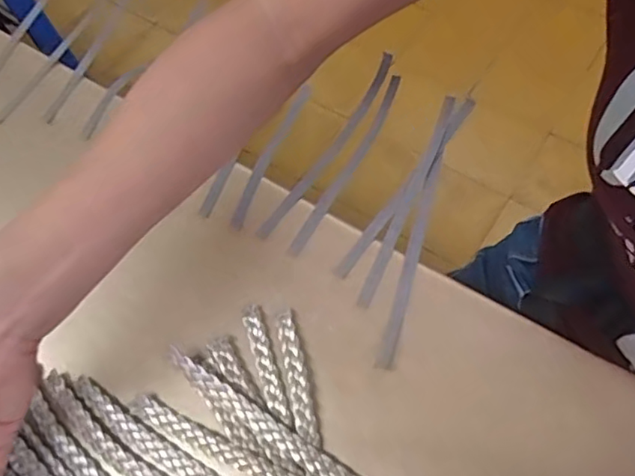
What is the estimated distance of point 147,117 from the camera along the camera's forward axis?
0.315 metres

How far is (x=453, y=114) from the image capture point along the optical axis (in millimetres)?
439

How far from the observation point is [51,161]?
45.6 centimetres

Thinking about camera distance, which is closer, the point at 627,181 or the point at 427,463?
the point at 627,181

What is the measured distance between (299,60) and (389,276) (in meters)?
0.149

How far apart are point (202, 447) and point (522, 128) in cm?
113.2

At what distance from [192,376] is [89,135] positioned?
8.57 inches

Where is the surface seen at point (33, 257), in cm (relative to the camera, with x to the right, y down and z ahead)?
(-13.6, 0.9, 28.6)

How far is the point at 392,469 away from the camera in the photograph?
1.115ft

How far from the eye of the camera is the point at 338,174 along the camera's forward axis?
432 mm

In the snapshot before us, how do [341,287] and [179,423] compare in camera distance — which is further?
[341,287]

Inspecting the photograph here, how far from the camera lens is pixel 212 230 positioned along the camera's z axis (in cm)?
42.1

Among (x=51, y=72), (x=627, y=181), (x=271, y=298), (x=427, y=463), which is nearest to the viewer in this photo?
(x=627, y=181)

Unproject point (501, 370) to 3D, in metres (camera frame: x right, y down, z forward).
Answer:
(0.111, 0.080, 0.364)

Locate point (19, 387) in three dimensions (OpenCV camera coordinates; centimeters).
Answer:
(-15.0, 7.5, 30.0)

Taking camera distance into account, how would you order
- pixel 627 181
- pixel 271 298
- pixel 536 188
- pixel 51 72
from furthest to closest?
pixel 536 188 → pixel 51 72 → pixel 271 298 → pixel 627 181

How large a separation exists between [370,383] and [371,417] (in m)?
0.020

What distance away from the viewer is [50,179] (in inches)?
17.79

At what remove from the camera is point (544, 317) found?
16.55 inches

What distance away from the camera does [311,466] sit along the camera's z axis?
336 millimetres

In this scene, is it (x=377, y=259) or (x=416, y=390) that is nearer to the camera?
(x=416, y=390)

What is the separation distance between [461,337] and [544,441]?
74 mm

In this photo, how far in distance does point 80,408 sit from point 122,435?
3.2 cm
